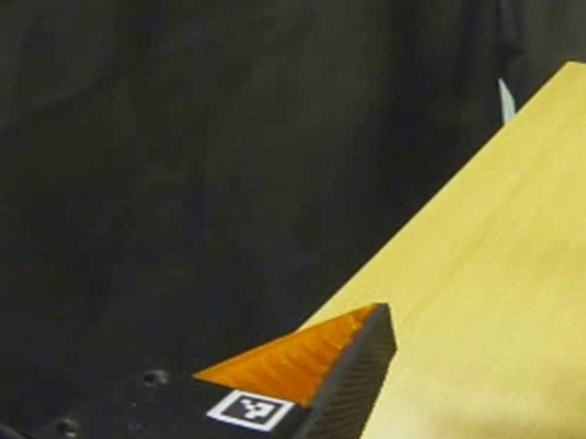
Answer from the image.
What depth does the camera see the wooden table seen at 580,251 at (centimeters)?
34.2 centimeters
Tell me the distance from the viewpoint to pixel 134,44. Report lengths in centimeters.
40.7 centimeters
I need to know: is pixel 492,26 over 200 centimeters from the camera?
no
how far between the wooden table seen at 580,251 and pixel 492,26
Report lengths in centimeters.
54.5 centimeters
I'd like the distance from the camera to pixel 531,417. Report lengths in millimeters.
255 millimeters
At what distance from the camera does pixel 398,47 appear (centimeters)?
59.5 centimeters
